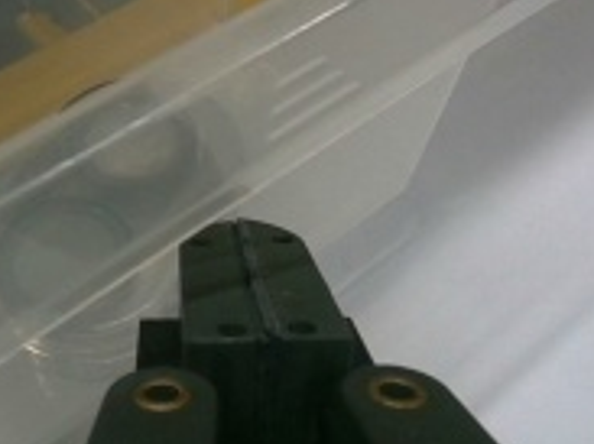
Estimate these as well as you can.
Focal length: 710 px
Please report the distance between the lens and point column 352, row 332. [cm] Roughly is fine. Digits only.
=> 8
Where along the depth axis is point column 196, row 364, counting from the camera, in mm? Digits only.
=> 77
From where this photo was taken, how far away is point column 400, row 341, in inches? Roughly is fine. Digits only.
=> 7
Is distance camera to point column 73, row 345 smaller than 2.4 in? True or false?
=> False
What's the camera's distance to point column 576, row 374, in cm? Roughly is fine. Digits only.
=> 17
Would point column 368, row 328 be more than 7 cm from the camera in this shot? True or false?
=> True
